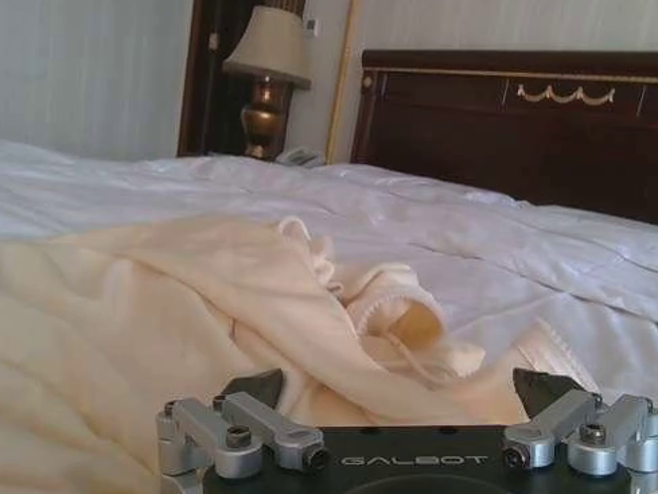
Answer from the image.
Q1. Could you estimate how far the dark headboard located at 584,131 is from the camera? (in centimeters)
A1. Somewhere near 171.2 centimeters.

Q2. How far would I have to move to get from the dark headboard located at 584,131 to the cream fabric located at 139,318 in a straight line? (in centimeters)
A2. Somewhere around 178.2 centimeters.

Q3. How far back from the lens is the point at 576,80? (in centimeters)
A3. I'd say 172.9 centimeters.

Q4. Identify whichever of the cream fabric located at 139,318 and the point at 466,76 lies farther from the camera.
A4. The point at 466,76 sits farther back.

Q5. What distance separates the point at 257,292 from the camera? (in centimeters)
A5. 26.3 centimeters.

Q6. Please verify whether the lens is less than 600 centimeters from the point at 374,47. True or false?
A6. True.

